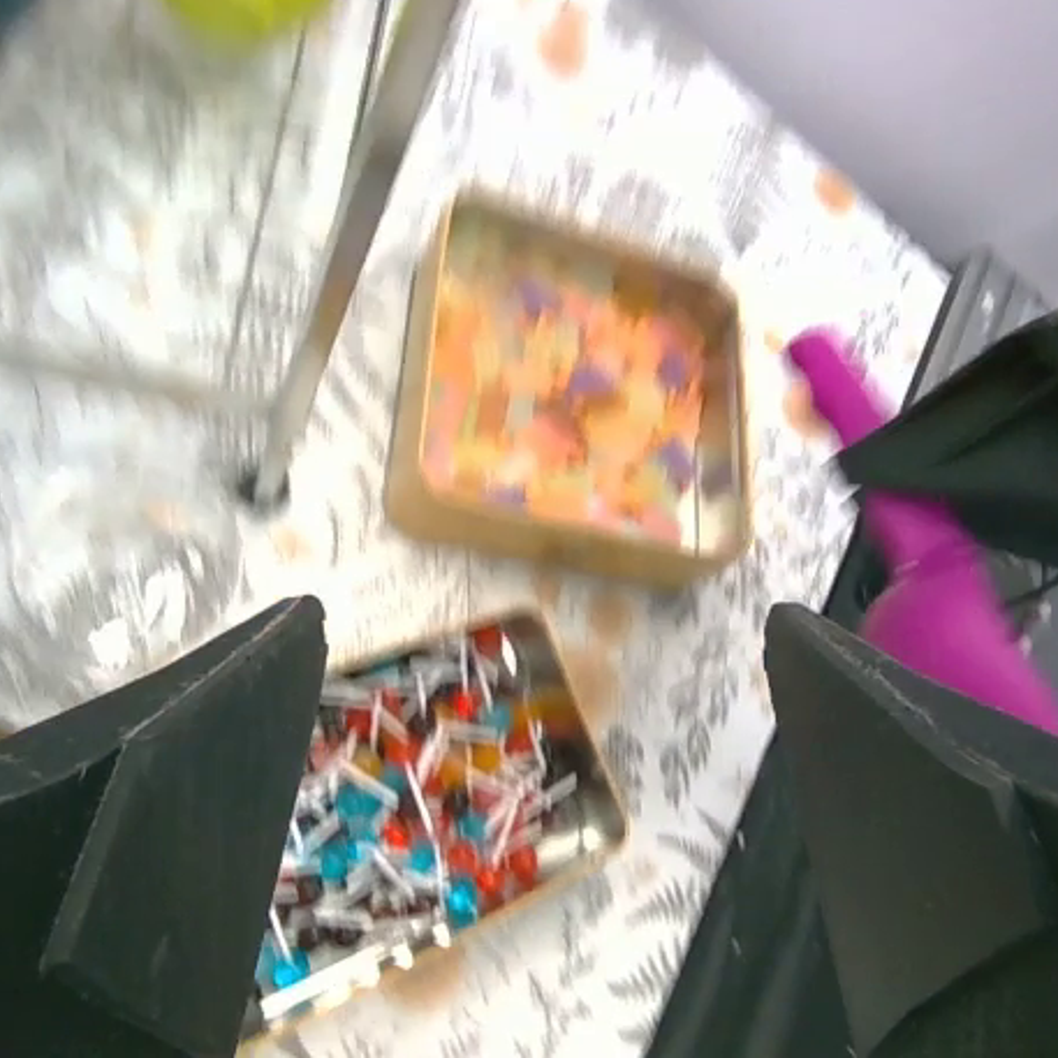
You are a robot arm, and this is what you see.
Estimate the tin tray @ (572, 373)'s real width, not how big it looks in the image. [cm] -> 19.4 centimeters
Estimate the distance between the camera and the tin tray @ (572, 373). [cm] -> 50.8 centimeters
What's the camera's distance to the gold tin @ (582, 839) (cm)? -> 42.5 centimeters
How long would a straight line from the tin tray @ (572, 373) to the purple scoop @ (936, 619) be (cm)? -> 27.4 centimeters
